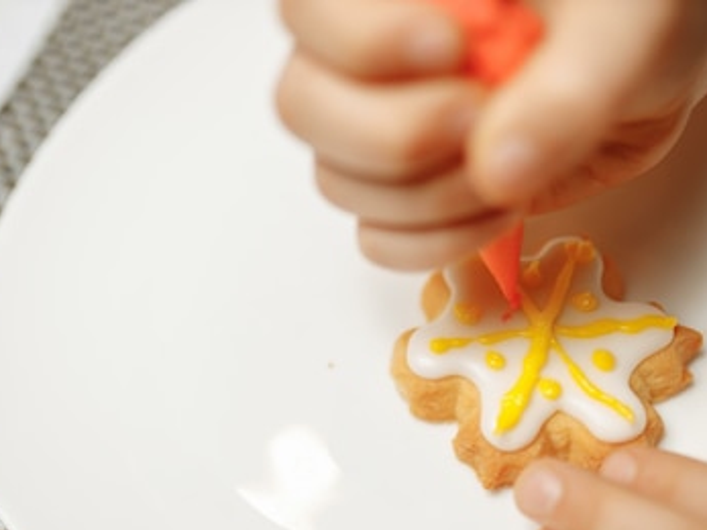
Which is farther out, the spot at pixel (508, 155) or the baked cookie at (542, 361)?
The baked cookie at (542, 361)

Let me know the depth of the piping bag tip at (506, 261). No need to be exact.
13in

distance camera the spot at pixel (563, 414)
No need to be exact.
13in

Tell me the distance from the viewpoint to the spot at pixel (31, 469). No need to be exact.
14in

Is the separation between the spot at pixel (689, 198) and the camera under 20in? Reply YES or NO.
YES

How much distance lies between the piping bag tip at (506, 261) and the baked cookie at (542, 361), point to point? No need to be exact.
1in

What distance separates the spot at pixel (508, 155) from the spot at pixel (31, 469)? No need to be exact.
5in

